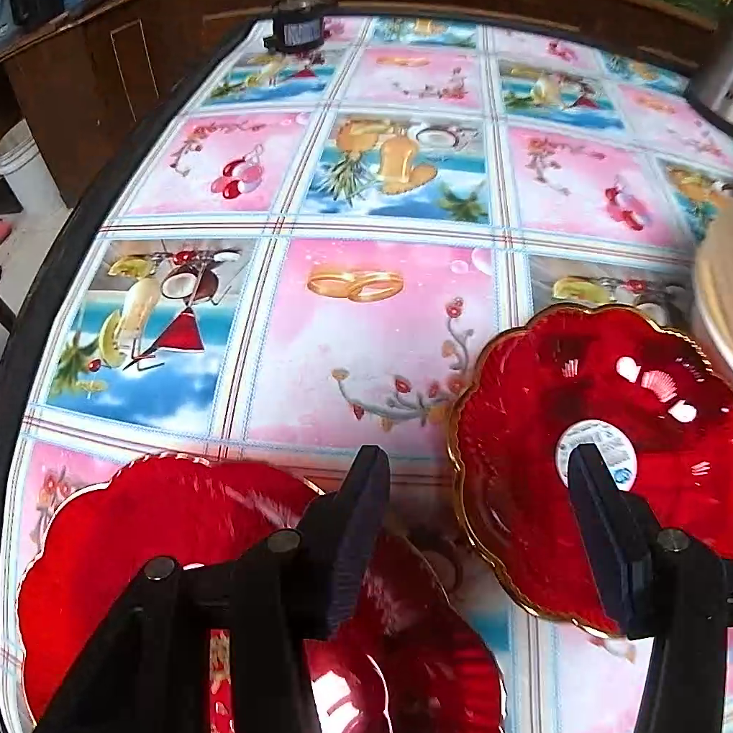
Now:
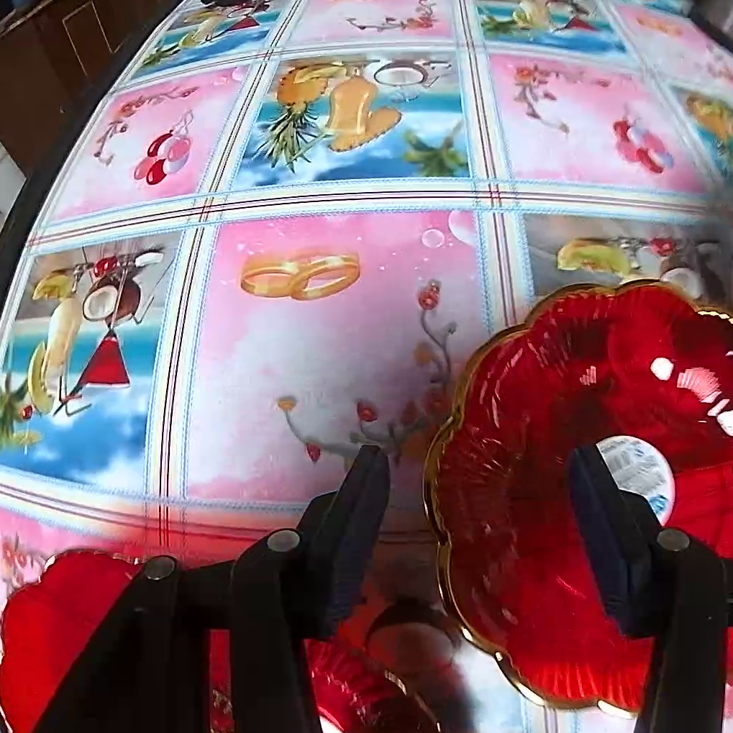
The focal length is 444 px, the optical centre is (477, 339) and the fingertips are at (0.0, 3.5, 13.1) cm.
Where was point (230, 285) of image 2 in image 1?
[298, 285]
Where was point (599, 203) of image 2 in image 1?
[588, 251]
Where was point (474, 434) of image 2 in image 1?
[483, 408]
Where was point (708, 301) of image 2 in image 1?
[670, 328]
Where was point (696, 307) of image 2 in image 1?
[657, 327]
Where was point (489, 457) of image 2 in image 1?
[494, 427]
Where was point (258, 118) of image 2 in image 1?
[321, 159]
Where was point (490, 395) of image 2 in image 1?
[495, 379]
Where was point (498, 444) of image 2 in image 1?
[501, 418]
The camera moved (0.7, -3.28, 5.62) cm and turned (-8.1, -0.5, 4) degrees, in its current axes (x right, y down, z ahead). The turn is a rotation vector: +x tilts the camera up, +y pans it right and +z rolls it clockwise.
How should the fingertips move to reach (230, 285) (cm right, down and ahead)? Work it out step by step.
Same point in image 1: (298, 285)
Lens distortion: too large to triangulate
Depth by eye ≈ 17.4 cm
Right of the camera ≈ -10.9 cm
Down from the camera ≈ -2.4 cm
Offset = (right, down, depth) - fingertips = (-10.9, -2.4, 17.4) - (0.0, 3.5, 13.1) = (-10.9, -5.9, 4.3) cm
Is that point where the fingertips would close? no
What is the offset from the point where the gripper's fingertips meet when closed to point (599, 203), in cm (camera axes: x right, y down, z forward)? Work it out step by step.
Same point in image 1: (588, 251)
Lens distortion: too large to triangulate
Depth by eye ≈ 21.7 cm
Right of the camera ≈ 6.4 cm
Down from the camera ≈ -7.1 cm
Offset = (right, down, depth) - fingertips = (6.4, -7.1, 21.7) - (0.0, 3.5, 13.1) = (6.4, -10.6, 8.6) cm
Is that point where the fingertips would close? no
